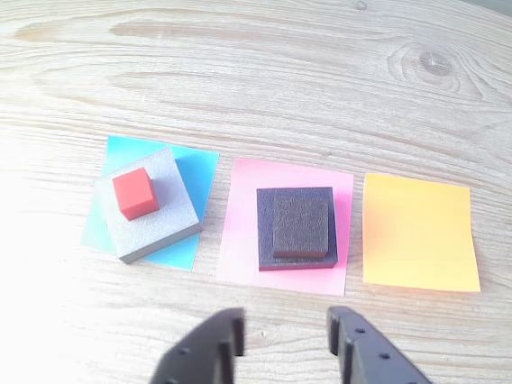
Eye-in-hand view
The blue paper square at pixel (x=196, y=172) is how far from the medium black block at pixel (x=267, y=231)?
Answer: 4 in.
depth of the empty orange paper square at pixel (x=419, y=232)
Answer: 14 in.
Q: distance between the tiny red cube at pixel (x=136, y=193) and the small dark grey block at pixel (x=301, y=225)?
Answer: 5 in.
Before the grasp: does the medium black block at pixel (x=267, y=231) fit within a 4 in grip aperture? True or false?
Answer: True.
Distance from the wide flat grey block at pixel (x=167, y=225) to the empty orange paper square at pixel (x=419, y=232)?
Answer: 8 in.
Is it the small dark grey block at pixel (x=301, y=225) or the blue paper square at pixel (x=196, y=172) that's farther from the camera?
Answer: The blue paper square.
